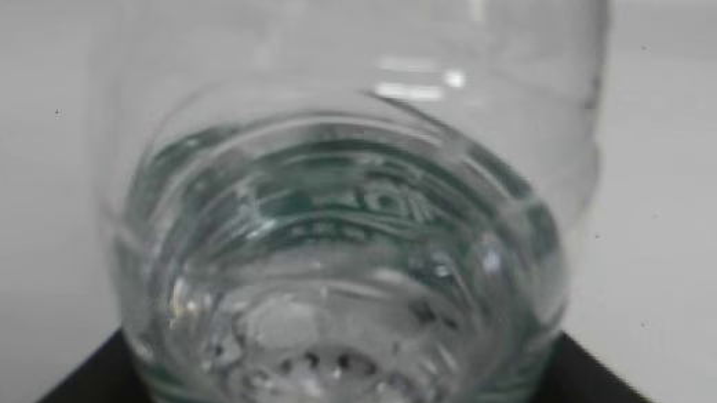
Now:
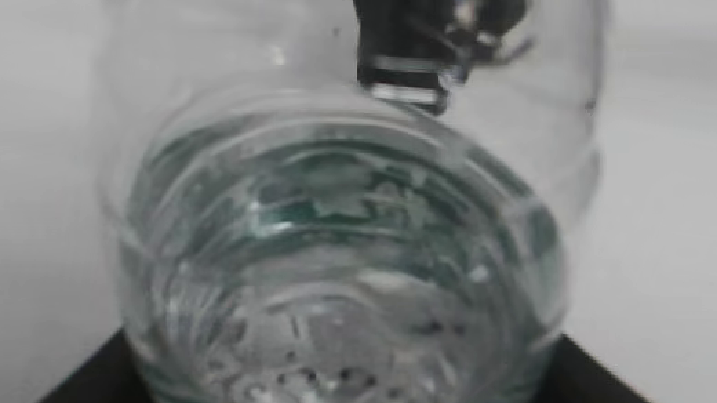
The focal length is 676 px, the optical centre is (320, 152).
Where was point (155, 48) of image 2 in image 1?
[23, 66]
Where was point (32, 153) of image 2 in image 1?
out of view
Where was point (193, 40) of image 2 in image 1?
[64, 53]
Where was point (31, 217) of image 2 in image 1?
out of view
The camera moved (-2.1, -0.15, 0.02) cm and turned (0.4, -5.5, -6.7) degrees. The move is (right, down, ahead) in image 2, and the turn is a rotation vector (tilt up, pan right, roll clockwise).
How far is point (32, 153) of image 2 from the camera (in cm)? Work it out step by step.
In image 1: out of view, so can't triangulate
Depth ≈ 25.3 cm
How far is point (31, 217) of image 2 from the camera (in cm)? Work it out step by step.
In image 1: out of view, so can't triangulate
Depth ≈ 22.5 cm
